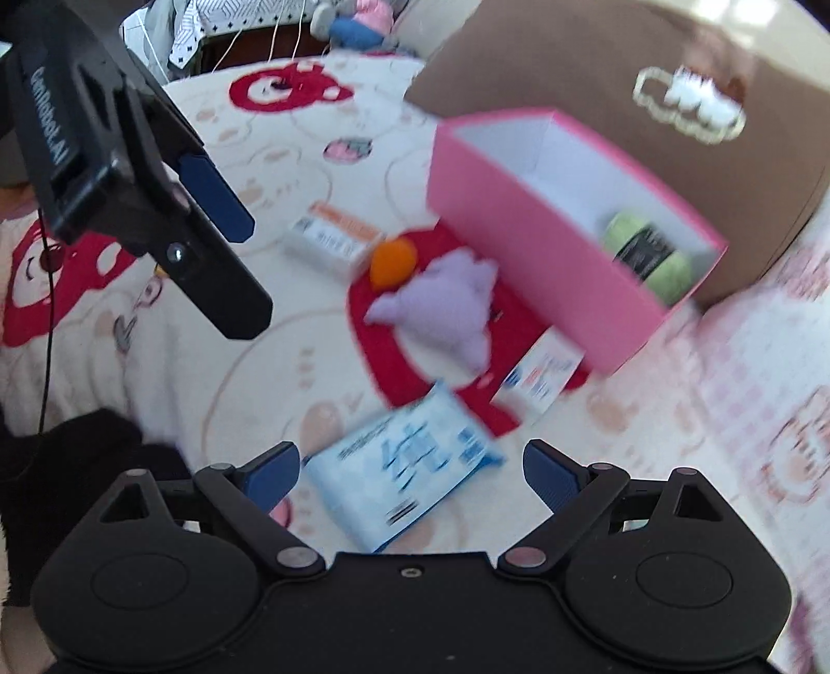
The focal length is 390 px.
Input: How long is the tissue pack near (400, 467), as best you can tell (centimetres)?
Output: Around 12.1 centimetres, longest side.
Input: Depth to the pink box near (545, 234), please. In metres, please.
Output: The camera is 0.301 metres from the pink box near (545, 234).
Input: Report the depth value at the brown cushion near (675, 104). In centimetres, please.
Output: Its depth is about 30.1 centimetres.
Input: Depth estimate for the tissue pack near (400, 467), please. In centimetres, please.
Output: Looks like 25.2 centimetres.
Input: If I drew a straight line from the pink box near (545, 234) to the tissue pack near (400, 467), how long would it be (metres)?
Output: 0.221 metres
